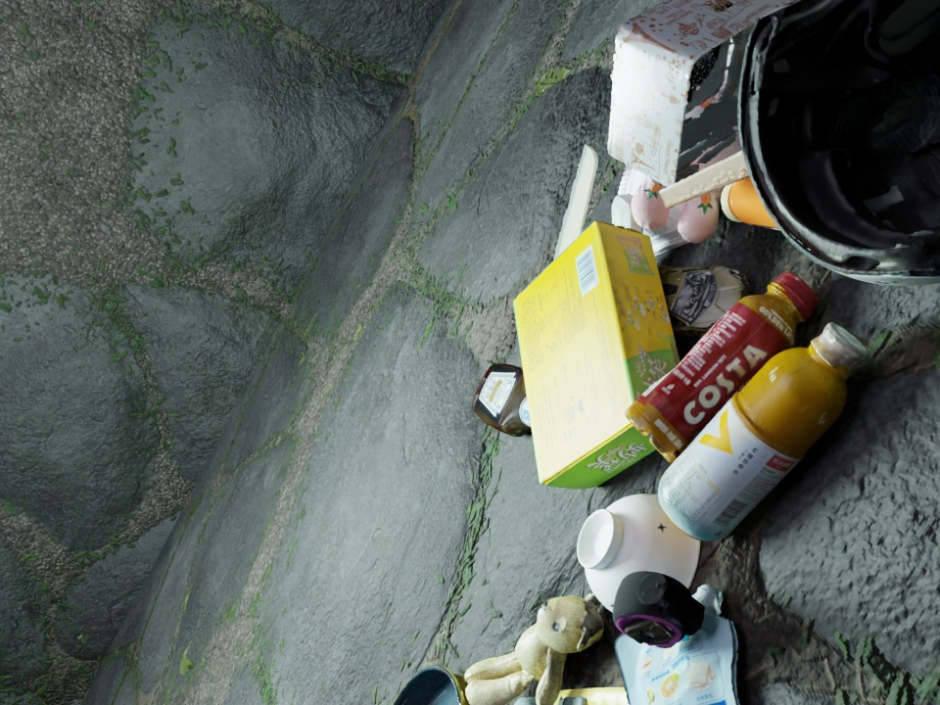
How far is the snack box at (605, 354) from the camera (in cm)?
85.6
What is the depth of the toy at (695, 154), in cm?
87.8
